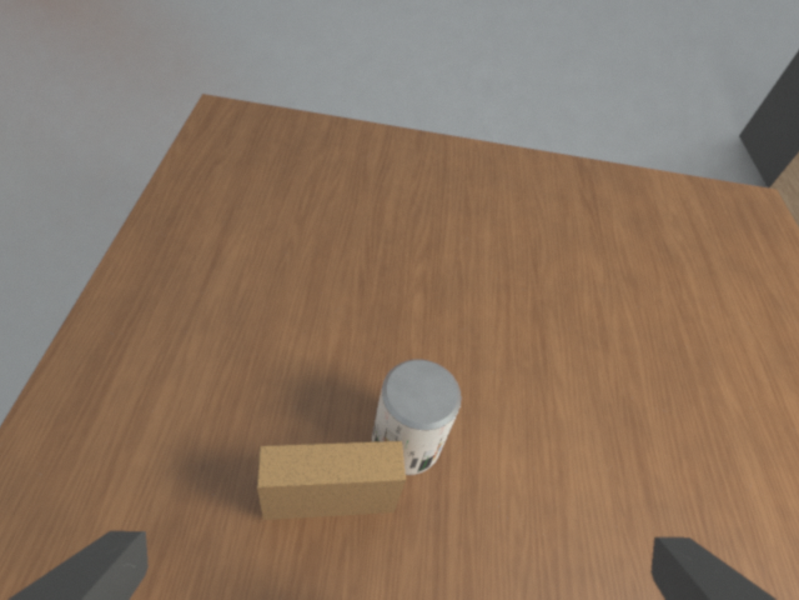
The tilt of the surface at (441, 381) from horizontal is 0°.
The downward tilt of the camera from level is 50°.
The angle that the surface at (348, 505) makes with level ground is 90°.
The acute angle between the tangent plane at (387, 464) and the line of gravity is 90°.
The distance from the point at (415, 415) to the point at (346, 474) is 3 in.
